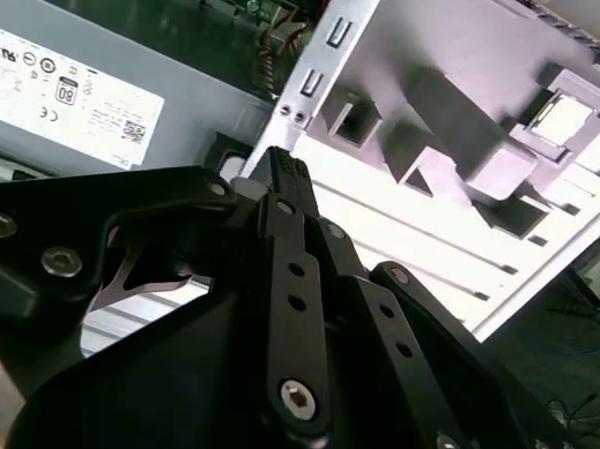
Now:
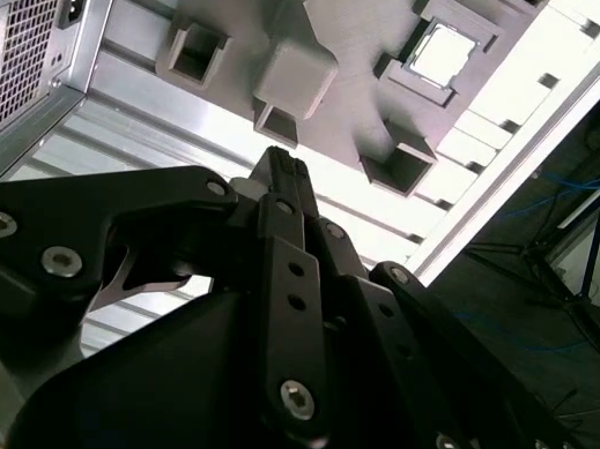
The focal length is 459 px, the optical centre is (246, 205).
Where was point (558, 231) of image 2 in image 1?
hidden
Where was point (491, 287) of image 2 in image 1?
hidden
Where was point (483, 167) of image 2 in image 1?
[579, 210]
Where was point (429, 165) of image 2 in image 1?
[545, 214]
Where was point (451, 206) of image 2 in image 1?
[545, 242]
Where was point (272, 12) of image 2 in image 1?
[414, 82]
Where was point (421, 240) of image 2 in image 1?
[514, 271]
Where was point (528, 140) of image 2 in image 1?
out of view
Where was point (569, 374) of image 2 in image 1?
[590, 379]
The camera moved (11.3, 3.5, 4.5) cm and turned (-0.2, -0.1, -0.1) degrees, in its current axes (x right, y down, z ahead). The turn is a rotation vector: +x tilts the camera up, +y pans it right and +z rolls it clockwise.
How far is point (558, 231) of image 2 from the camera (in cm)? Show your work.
Match in image 1: hidden, so can't triangulate
Depth ≈ 124.8 cm
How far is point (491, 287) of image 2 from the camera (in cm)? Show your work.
Match in image 1: hidden, so can't triangulate
Depth ≈ 148.1 cm
